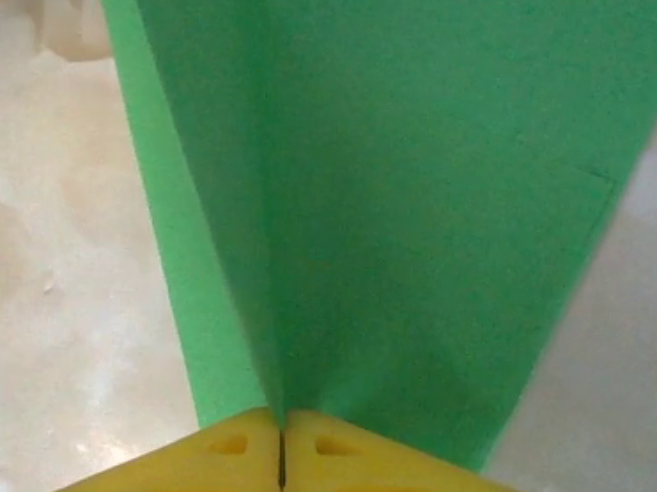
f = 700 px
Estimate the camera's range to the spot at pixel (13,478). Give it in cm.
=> 12.1 cm
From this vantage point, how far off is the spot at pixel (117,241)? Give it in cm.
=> 11.9 cm
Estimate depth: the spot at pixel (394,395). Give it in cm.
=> 10.1 cm
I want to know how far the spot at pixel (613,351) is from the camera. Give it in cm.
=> 9.4 cm
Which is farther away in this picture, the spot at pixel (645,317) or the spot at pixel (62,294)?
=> the spot at pixel (62,294)
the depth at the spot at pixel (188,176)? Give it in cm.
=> 11.3 cm
